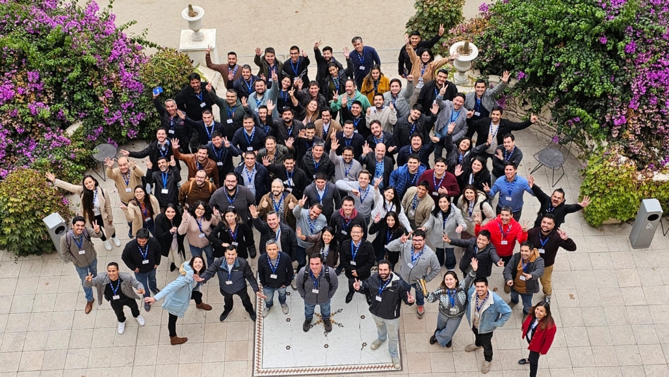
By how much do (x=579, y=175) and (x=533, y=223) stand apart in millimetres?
1568

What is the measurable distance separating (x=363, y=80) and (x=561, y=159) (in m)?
3.93

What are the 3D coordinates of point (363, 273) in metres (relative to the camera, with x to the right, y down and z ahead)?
(0.41, 1.20, 9.94)

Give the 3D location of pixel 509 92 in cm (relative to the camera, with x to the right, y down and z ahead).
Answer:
(326, -180, 1307)

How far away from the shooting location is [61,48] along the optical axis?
12.9 m

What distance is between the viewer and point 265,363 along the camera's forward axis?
9898 mm

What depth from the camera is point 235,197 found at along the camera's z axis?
10.4 metres

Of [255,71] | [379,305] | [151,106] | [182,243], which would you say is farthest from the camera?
[255,71]

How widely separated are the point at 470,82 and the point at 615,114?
2.84 metres

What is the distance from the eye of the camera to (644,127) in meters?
12.0

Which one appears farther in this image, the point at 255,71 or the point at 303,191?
the point at 255,71

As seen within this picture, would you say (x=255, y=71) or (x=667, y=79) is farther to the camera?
(x=255, y=71)

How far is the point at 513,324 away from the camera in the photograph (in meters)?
10.3

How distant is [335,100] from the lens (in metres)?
12.3

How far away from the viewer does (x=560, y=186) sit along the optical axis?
12.5 m

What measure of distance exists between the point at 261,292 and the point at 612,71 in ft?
23.1

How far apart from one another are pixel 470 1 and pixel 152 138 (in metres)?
8.84

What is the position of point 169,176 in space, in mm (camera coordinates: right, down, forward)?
(-2542, -179, 10805)

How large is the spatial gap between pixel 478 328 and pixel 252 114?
547cm

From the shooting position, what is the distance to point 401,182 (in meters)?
10.8

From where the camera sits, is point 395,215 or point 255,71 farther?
point 255,71

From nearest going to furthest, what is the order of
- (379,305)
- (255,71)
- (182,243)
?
(379,305) → (182,243) → (255,71)

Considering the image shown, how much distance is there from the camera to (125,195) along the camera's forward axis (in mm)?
11078
